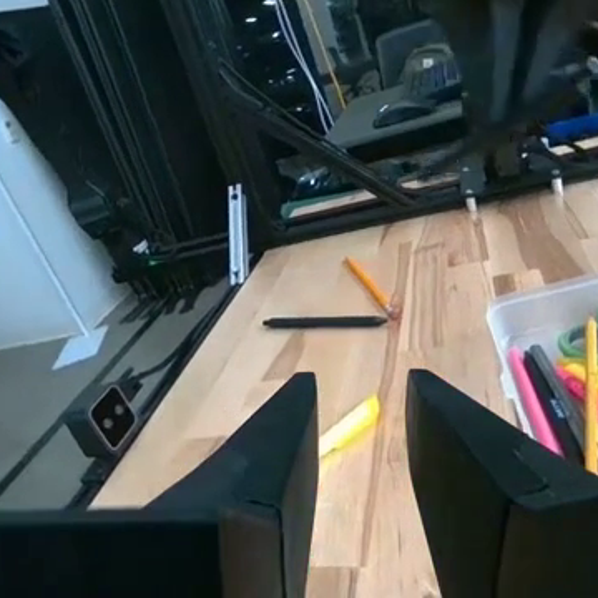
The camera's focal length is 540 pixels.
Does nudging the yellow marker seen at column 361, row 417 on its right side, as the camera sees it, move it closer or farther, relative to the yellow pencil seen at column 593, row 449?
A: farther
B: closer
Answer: A: farther
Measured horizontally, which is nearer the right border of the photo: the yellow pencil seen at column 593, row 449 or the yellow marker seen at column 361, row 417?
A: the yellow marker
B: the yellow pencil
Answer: B: the yellow pencil
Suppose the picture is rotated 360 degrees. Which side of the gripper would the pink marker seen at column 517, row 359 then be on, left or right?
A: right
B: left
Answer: A: right
